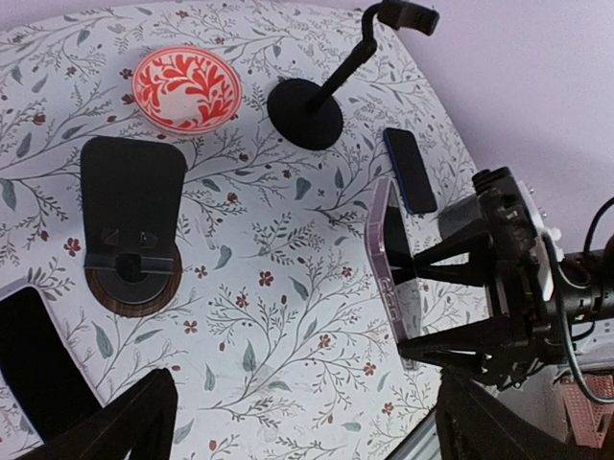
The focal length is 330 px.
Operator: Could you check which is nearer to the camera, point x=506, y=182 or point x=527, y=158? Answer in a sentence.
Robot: The nearer to the camera, of point x=506, y=182 and point x=527, y=158, is point x=506, y=182.
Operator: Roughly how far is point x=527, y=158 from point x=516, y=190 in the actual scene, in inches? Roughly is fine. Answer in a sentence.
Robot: The direct distance between point x=527, y=158 and point x=516, y=190 works out to 22 in.
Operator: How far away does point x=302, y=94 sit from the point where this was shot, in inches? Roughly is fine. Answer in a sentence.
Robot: Looking through the camera, point x=302, y=94 is about 17 in away.
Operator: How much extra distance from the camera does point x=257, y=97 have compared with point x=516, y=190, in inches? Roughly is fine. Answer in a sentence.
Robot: The depth of point x=257, y=97 exceeds that of point x=516, y=190 by 10 in.
